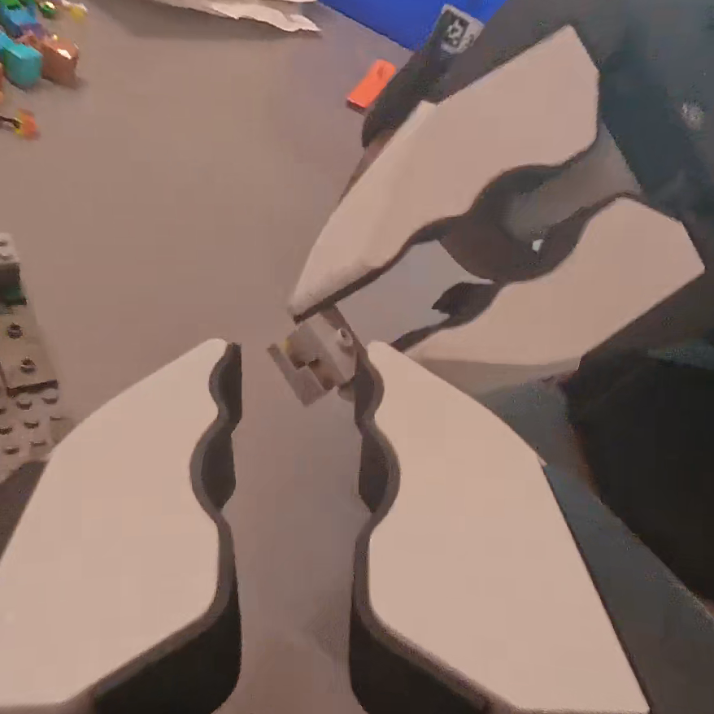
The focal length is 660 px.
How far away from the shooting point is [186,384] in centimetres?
10.8

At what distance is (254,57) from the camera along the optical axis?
45.3 cm

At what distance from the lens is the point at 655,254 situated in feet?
0.540

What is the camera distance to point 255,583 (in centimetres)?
19.8

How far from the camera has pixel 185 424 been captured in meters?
0.097

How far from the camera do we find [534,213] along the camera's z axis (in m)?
0.201

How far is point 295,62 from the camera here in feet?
1.553

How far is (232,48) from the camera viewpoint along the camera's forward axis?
1.475 feet
